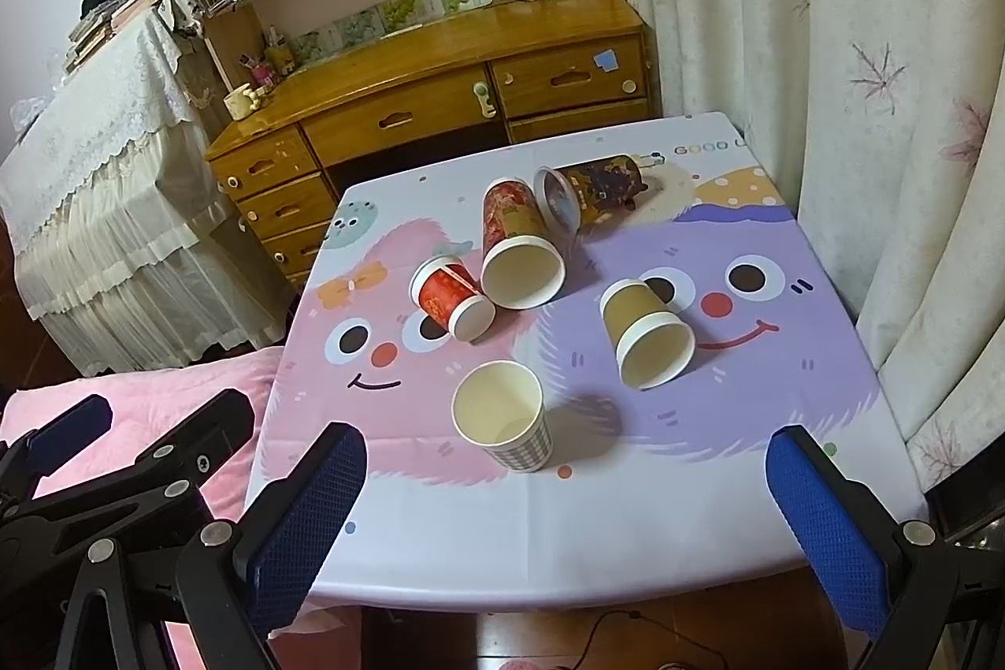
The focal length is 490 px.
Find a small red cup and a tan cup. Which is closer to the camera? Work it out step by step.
Small red cup: pixel (443, 286), depth ~ 63.3 cm
Tan cup: pixel (653, 344), depth ~ 55.0 cm
Comparison: 55.0 < 63.3
Closer: tan cup
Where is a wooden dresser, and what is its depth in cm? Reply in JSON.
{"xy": [539, 69], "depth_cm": 135.6}
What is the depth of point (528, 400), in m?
0.510
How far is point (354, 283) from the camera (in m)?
0.759
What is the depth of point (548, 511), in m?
0.470
